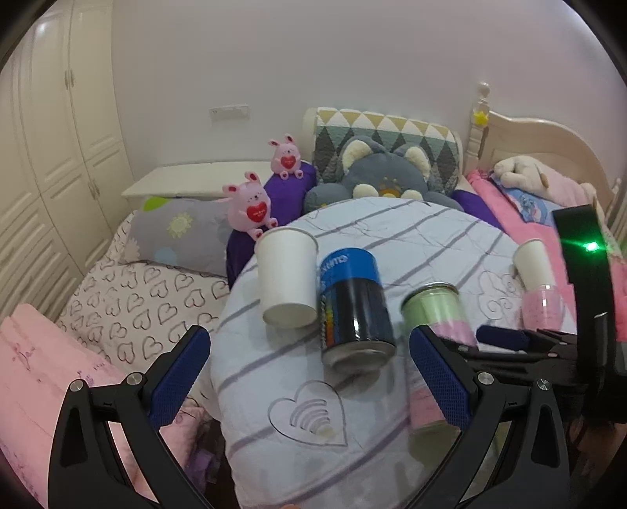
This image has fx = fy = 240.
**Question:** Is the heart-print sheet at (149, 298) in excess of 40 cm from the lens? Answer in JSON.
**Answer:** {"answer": true}

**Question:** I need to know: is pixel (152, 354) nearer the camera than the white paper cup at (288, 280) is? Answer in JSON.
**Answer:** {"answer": false}

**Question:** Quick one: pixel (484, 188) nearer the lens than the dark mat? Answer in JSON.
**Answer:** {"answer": null}

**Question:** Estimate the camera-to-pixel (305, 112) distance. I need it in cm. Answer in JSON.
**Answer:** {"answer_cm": 104.7}

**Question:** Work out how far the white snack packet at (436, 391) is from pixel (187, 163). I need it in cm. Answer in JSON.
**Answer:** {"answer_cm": null}

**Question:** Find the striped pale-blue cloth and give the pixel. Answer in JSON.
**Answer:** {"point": [392, 235]}

